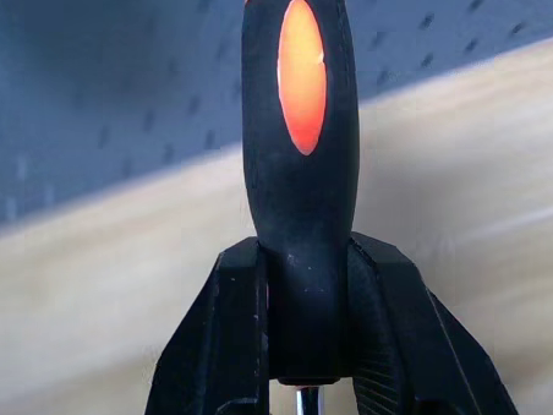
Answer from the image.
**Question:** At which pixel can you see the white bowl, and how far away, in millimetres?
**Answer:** Can't see any white bowl.

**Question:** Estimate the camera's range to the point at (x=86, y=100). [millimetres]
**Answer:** 227 mm.

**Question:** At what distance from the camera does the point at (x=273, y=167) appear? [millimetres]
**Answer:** 87 mm.

